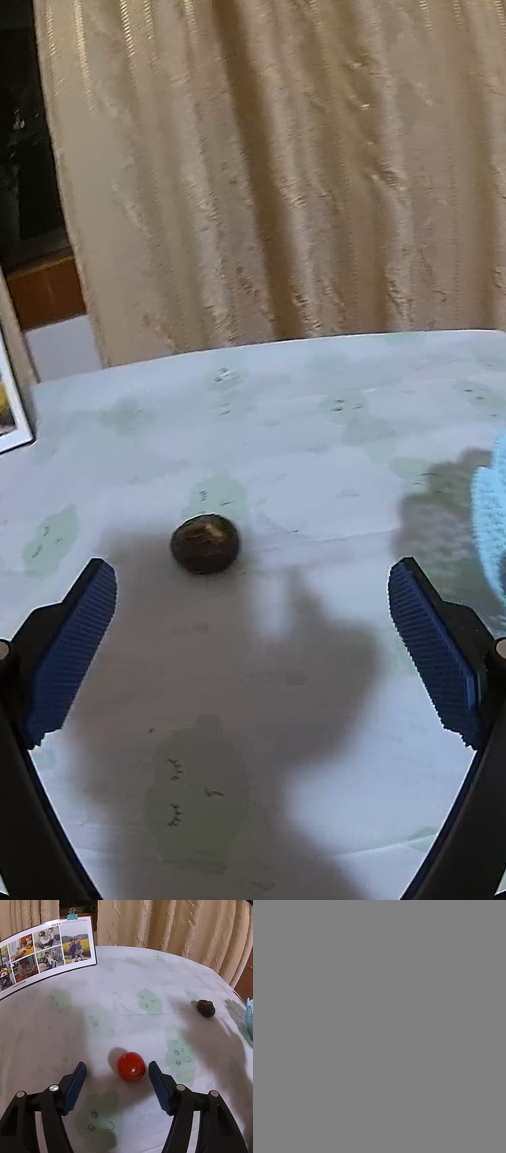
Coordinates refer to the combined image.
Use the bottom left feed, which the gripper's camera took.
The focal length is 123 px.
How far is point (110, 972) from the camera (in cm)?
26.0
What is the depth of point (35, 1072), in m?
0.114
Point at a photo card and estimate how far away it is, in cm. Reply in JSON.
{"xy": [38, 959], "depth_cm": 20.4}
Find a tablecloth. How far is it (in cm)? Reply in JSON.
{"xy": [118, 999], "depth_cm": 19.8}
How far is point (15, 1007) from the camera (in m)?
0.176
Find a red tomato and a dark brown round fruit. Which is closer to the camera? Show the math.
Red tomato: pixel (130, 1066), depth ≈ 11.1 cm
Dark brown round fruit: pixel (206, 1008), depth ≈ 18.4 cm
Comparison: 11.1 < 18.4
Answer: red tomato
